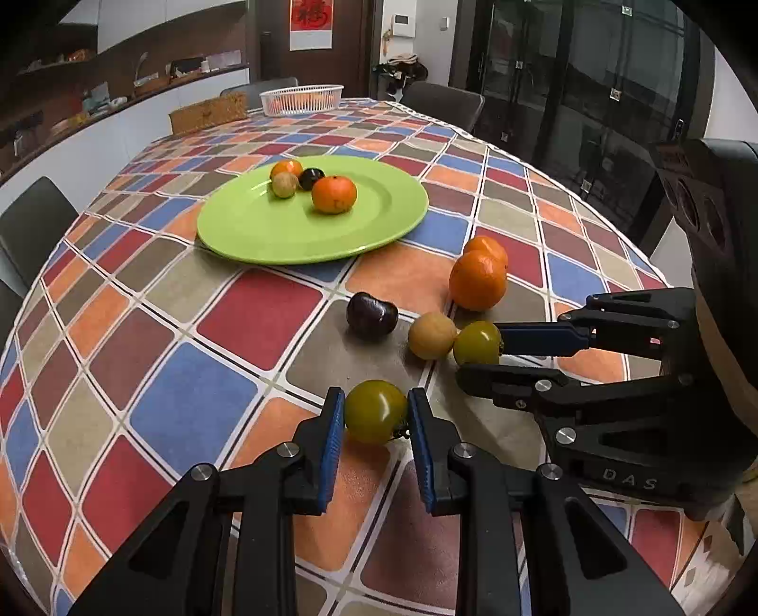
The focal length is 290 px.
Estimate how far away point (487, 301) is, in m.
0.168
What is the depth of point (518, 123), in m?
1.226
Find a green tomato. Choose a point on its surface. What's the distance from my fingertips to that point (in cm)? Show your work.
Where the fingertips would meet: at (375, 398), depth ≈ 13.1 cm
Green tomato: at (375, 410), depth ≈ 11.2 cm
Forward = object depth - fingertip depth = 11.2 - 13.1 = -1.9 cm
Right of the fingertips ≈ 0.0 cm
Down from the fingertips ≈ 0.0 cm
Total distance = sqrt(forward^2 + right^2 + down^2) = sqrt((-1.9)^2 + 0.0^2 + 0.0^2) = 1.9 cm
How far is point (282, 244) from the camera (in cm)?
20.9
